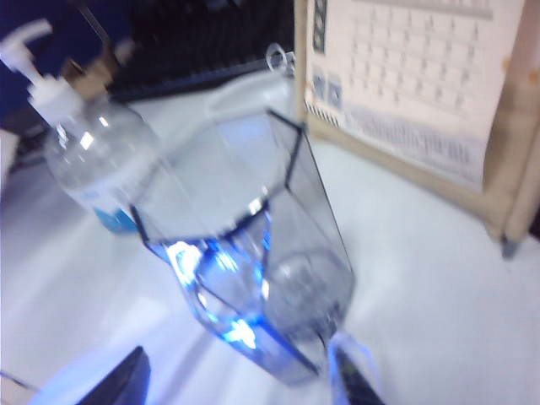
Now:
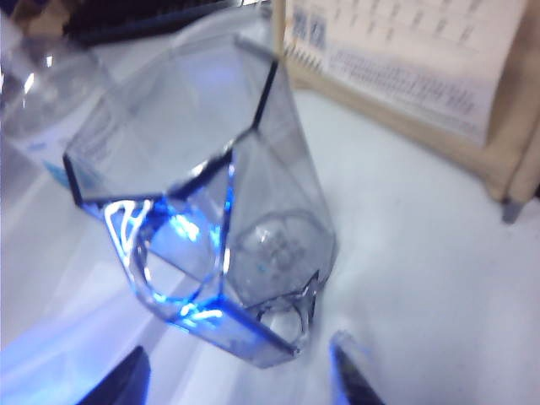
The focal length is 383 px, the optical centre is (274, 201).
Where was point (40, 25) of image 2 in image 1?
[86, 85]
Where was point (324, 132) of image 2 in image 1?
[341, 178]
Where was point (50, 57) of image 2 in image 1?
[102, 118]
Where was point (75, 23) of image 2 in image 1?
[117, 82]
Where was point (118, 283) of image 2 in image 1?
[159, 315]
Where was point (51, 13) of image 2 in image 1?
[96, 74]
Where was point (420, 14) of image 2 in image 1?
[420, 83]
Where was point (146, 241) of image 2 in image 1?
[199, 274]
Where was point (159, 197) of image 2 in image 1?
[208, 238]
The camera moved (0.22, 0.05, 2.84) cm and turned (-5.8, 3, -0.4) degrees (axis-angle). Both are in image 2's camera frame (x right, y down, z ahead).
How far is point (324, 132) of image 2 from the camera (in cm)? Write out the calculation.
Match in image 1: (341, 178)
Lens distortion: small
Without the rotation = (341, 178) rotated by (5.8, -3, 0.4) degrees = (321, 139)
Shift in y = 139 - 132 = 7 px, too small to triangulate
Estimated depth ~ 24.5 cm
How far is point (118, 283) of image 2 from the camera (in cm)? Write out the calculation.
Match in image 1: (159, 315)
Lens distortion: small
Without the rotation = (159, 315) rotated by (5.8, -3, 0.4) degrees = (139, 275)
Shift in x = 139 - 118 = 21 px
Pixels from centre = 139 - 274 = -135 px
Depth = (focal length * move right - pixels from centre * move ahead) / shift = (383 * 0.22 - (-135) * 2.84) / 21 = (84.26 - (-383.4)) / 21 = 467.66 / 21 = 22.3 cm
